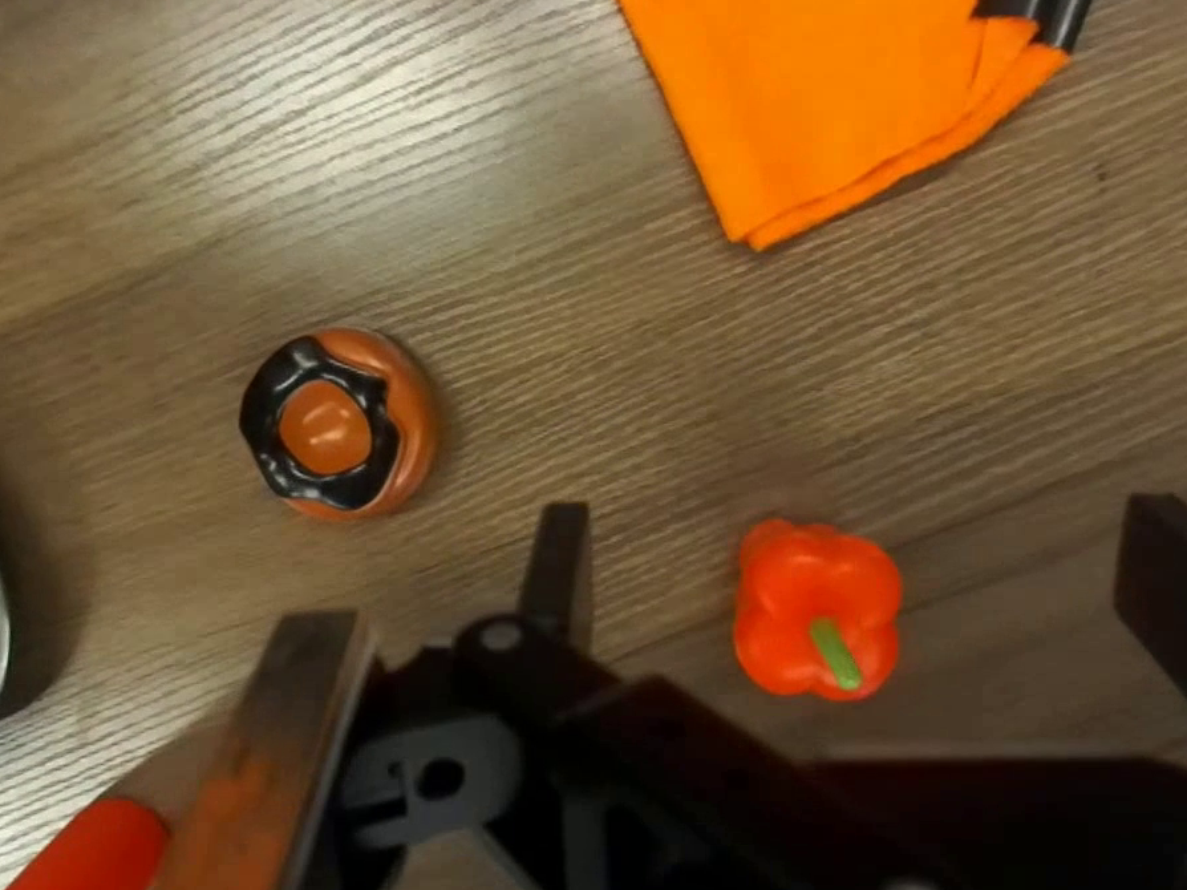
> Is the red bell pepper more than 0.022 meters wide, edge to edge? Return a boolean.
True
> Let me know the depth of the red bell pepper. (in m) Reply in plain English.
I'd say 0.272 meters.
